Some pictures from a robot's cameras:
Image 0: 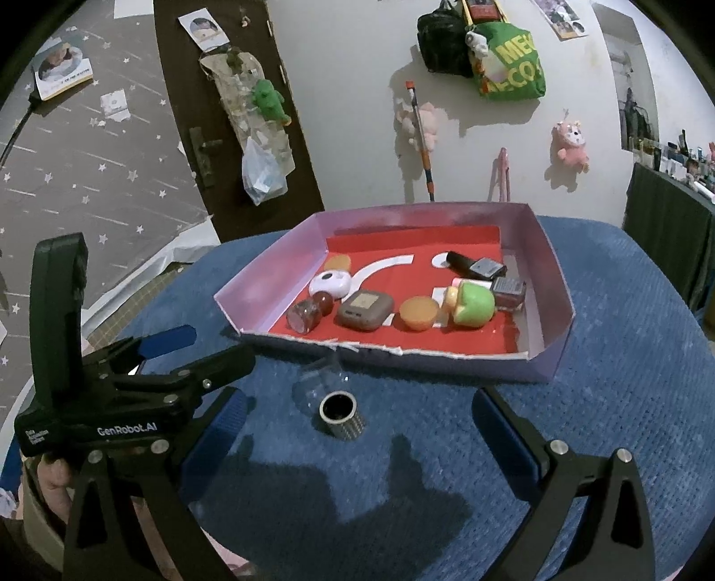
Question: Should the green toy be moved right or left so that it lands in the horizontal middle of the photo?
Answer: Left

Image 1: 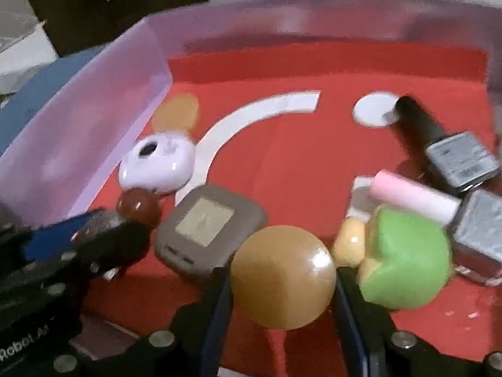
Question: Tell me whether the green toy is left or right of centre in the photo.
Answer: Right

